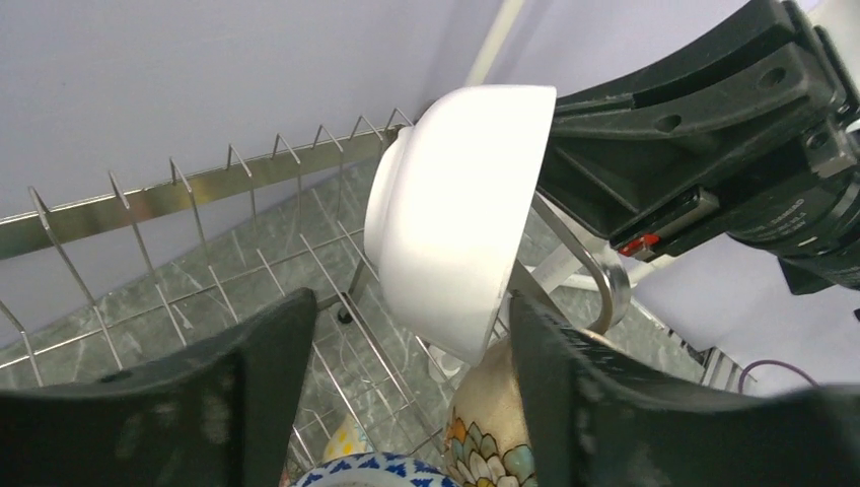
- Does the plain white ceramic bowl at pixel x=457, y=185 appear on the left or right relative to the tool tip? Answer in a sentence.
- Aligning the TCP with the plain white ceramic bowl at pixel x=457, y=185 requires a shift to the right.
- Looking at this photo, what's the depth of the plain white ceramic bowl at pixel x=457, y=185? Answer in a sentence.
- The plain white ceramic bowl at pixel x=457, y=185 lies at roughly 128 mm from the camera.
